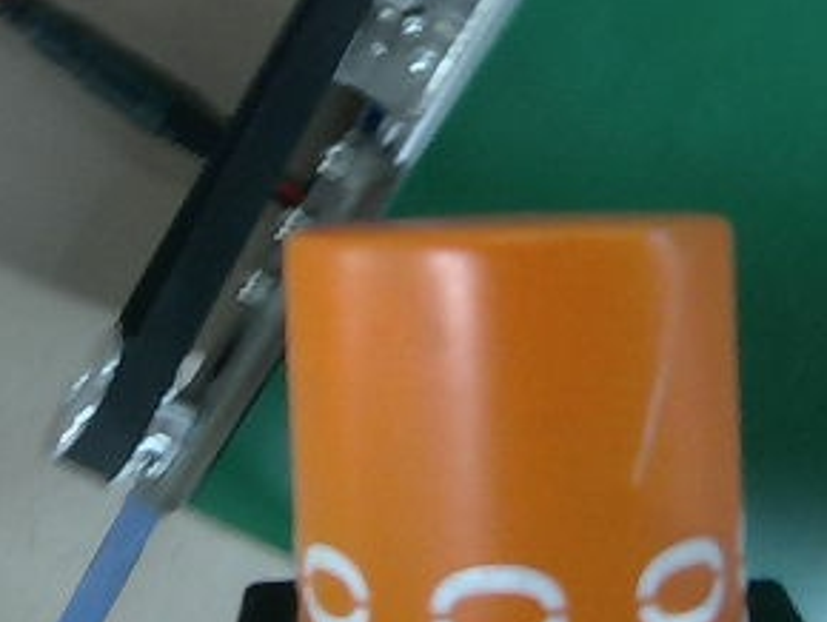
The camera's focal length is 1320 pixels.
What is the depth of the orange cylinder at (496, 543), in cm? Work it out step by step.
Physical span ≈ 4.4 cm
Opposite edges: (299, 551), (743, 535)
Span in the image = √((743 − 299)² + (551 − 535)²) = 444 px
Depth = focal length × physical span ÷ span in the image = 1320 × 4.4 ÷ 444 = 13.1 cm
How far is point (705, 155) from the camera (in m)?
0.26
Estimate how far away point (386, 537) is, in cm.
12.5
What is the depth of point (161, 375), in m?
0.25
